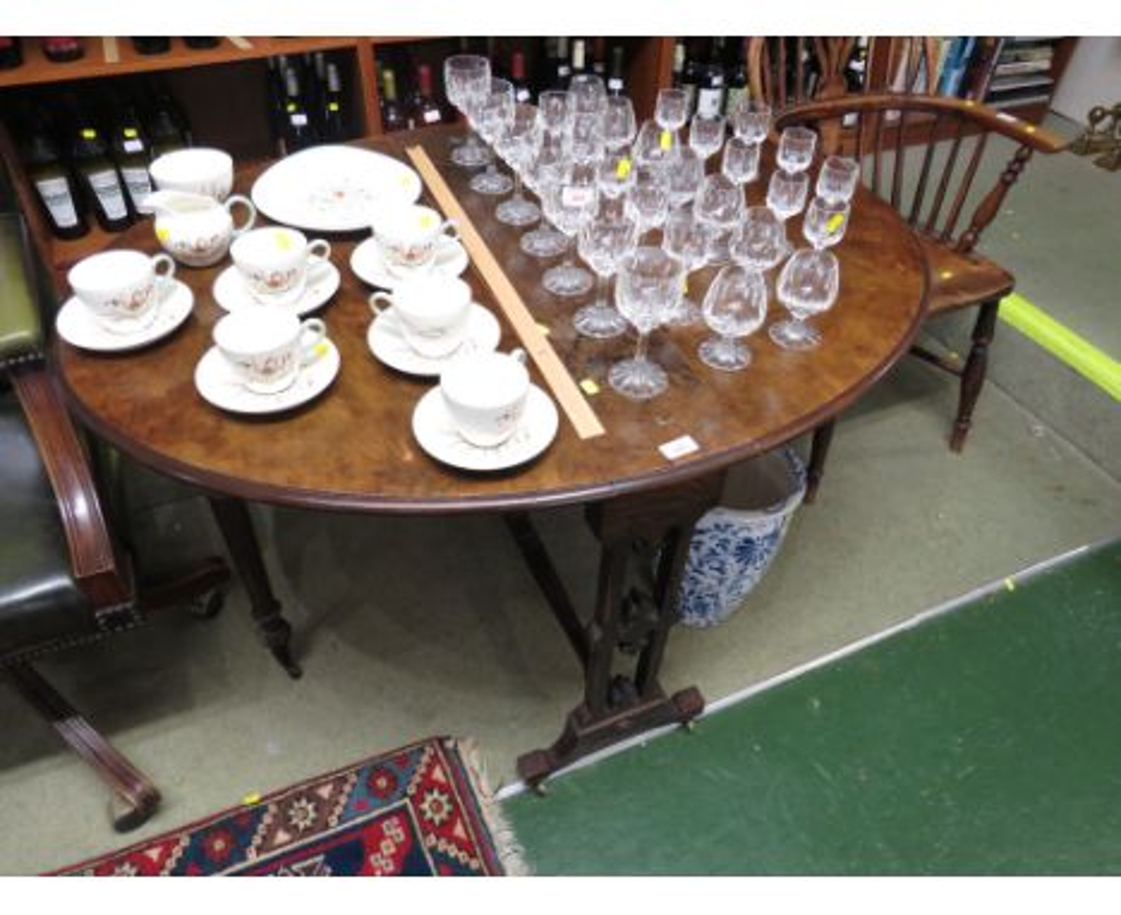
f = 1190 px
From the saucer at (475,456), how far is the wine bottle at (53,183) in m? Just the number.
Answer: 1.21
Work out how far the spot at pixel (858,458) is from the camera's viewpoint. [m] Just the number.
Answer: 2.15
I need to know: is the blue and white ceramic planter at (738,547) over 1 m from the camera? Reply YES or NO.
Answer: YES.
